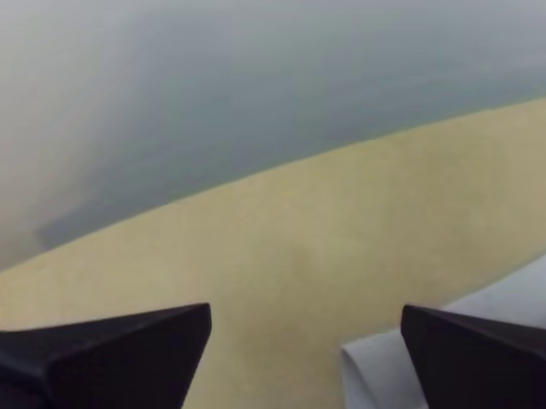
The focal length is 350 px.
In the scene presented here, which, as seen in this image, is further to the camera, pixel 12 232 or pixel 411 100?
pixel 12 232

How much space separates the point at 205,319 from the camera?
0.105 m

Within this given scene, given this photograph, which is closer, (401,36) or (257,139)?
(401,36)

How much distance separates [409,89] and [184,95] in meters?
0.223

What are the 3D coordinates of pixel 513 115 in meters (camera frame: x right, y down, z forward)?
(0.165, -0.066, 0.196)

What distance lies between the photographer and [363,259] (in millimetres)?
170

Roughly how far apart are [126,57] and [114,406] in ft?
0.915

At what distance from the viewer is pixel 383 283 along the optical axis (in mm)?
160

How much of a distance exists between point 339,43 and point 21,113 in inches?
12.22

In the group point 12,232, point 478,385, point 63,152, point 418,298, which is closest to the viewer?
point 478,385

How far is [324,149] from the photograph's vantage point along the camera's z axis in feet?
1.225

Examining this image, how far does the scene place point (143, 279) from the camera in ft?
0.662

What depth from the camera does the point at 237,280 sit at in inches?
7.22

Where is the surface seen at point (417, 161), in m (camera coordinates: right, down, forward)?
(0.086, -0.027, 0.195)

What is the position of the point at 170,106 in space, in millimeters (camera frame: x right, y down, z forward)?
(-97, -92, 307)

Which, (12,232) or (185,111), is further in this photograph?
(12,232)

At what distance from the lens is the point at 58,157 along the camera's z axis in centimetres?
32.2

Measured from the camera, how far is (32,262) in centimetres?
24.5

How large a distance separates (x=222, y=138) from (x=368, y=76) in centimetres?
15.7

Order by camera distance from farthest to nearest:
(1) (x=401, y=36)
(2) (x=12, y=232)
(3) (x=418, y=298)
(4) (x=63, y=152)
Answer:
(2) (x=12, y=232), (4) (x=63, y=152), (1) (x=401, y=36), (3) (x=418, y=298)

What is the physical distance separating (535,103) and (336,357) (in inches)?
8.92

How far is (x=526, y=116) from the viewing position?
7.56 inches

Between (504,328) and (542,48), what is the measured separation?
40.8cm
